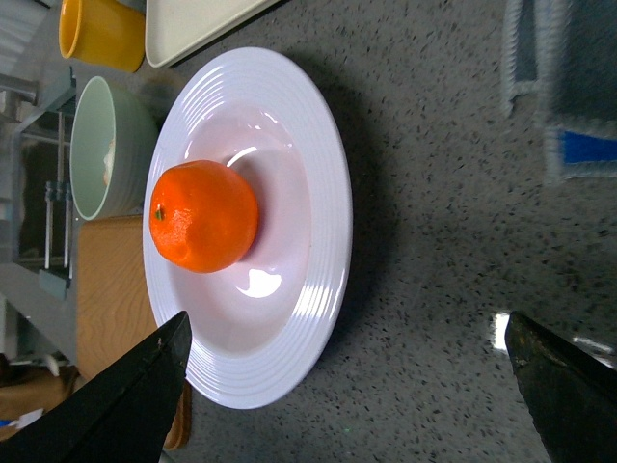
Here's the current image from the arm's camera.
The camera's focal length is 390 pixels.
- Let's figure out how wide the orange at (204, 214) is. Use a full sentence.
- A gripper closing on the orange at (204, 214) needs an opening of about 70 millimetres.
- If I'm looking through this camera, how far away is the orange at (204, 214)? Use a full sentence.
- The estimated depth of the orange at (204, 214) from the camera is 228 millimetres.
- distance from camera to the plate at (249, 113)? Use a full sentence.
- The depth of the plate at (249, 113) is 246 millimetres.
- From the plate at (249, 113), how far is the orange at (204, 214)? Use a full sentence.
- The estimated distance from the orange at (204, 214) to the plate at (249, 113) is 72 millimetres.
